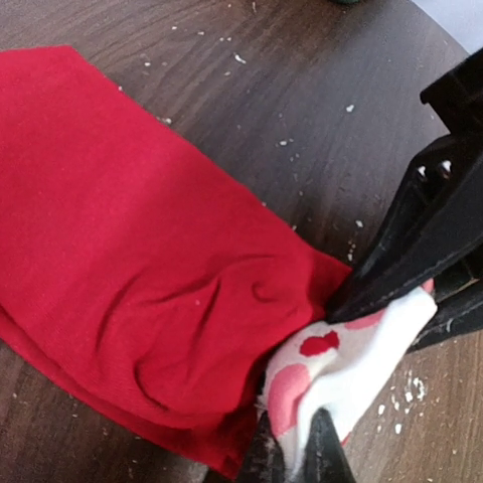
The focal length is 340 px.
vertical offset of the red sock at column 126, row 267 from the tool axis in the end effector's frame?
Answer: up by 0.045 m
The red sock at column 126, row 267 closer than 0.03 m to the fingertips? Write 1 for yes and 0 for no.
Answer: 0
